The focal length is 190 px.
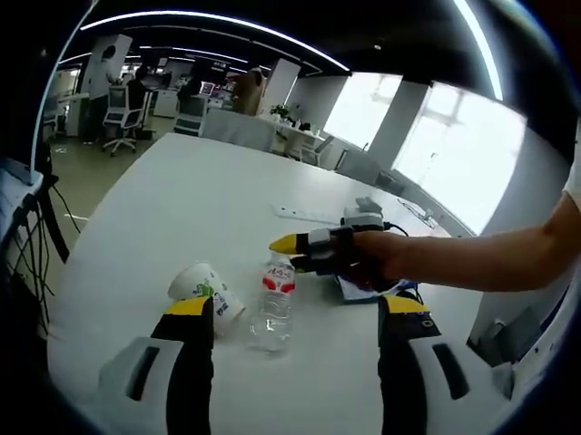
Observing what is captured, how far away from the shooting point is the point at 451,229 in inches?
70.26

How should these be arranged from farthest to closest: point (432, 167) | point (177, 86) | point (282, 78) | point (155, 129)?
point (282, 78) > point (177, 86) > point (155, 129) > point (432, 167)

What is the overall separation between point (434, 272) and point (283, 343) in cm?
22.5

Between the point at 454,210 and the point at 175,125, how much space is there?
384.3 centimetres

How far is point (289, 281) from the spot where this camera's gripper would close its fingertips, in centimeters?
14.1

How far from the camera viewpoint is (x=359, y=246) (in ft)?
0.863

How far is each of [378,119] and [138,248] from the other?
379.6 cm

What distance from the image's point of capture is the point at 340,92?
395.7 cm

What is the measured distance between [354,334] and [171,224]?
1.301ft

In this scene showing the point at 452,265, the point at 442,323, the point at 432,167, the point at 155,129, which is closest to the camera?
the point at 452,265

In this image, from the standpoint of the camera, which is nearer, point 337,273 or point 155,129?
point 337,273

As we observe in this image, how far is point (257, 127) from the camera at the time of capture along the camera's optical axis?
105.2cm

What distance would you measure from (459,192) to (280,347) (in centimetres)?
263.8

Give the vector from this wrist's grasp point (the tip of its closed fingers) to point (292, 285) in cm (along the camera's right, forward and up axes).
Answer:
(-0.2, 13.2, -4.8)

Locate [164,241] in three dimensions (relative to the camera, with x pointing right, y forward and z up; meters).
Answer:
(-0.232, 0.278, -0.046)

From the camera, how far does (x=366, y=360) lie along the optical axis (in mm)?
230

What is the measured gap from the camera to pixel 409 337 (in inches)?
2.43

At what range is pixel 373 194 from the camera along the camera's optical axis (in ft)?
3.968

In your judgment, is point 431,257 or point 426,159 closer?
point 431,257

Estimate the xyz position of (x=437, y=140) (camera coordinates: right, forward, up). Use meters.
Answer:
(2.019, 2.019, 1.083)

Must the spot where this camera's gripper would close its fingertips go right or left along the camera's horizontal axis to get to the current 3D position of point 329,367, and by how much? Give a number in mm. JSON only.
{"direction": "right", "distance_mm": 52}

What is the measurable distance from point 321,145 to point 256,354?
3.087m

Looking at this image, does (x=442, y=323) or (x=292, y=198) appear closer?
(x=442, y=323)

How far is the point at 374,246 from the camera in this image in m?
0.248

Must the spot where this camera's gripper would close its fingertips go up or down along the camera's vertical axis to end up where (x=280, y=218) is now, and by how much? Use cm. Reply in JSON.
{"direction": "up", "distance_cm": 4.2}

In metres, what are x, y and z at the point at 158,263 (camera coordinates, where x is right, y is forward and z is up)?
(-0.217, 0.238, -0.075)

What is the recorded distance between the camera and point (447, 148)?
1.884m
